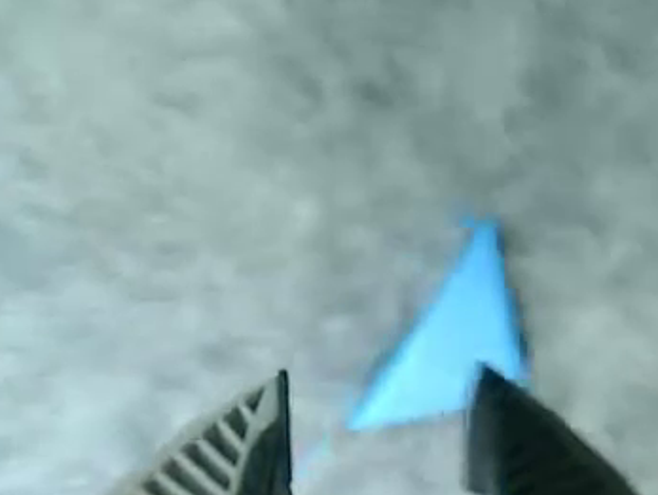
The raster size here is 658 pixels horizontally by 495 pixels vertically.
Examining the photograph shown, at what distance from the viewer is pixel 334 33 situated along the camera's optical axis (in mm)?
131

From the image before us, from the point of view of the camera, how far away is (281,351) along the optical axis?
15.4 cm

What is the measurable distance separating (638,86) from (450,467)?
76 millimetres

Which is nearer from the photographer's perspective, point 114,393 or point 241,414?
point 241,414

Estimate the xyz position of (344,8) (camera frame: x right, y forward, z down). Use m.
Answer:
(0.002, 0.130, -0.036)

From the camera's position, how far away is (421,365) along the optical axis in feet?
0.492

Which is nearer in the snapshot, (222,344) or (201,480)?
(201,480)

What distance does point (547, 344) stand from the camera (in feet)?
0.489

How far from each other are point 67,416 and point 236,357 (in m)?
0.035

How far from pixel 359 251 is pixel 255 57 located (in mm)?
35

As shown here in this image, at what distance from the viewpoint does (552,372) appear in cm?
15.1

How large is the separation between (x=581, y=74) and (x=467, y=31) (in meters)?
0.019

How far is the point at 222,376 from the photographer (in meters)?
0.158

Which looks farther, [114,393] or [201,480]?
[114,393]

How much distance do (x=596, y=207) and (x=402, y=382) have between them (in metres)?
0.045

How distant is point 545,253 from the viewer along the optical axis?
0.467 ft

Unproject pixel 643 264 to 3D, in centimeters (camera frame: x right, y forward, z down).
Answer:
(5.3, 14.2, 0.3)

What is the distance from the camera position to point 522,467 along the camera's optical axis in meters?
0.101

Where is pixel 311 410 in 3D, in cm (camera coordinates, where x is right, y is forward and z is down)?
(-0.3, 15.8, 3.0)

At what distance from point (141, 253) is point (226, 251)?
0.015 m

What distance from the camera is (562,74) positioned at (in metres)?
0.131
